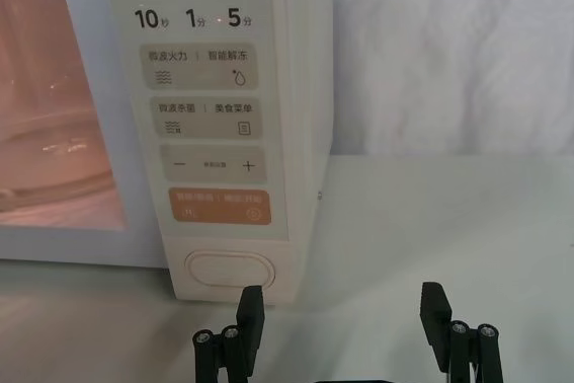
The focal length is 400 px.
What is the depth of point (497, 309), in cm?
26.8
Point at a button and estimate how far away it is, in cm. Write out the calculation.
Pixel: (230, 271)
Edges: (187, 269), (273, 269)
Size in the image = 273 - 187 = 86 px
Actual size ≈ 5.5 cm
Distance = focal length · actual size / size in the image = 400 · 5.5 / 86 = 25.6 cm
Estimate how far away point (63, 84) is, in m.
0.515
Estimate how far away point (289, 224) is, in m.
0.227
